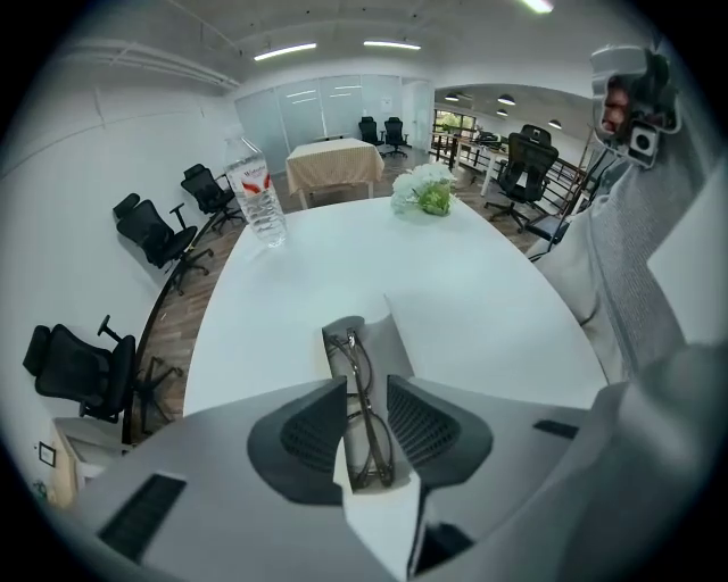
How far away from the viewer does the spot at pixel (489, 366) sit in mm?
157 mm
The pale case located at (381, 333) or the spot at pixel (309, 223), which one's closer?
The pale case located at (381, 333)
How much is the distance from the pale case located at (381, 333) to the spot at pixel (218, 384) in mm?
215 mm
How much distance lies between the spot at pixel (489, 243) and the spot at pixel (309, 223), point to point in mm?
381 mm
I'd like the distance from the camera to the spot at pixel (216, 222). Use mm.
2229 mm
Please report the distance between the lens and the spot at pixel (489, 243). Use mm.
288 mm
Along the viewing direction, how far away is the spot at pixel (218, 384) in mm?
159 mm
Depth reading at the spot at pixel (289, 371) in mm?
172 mm
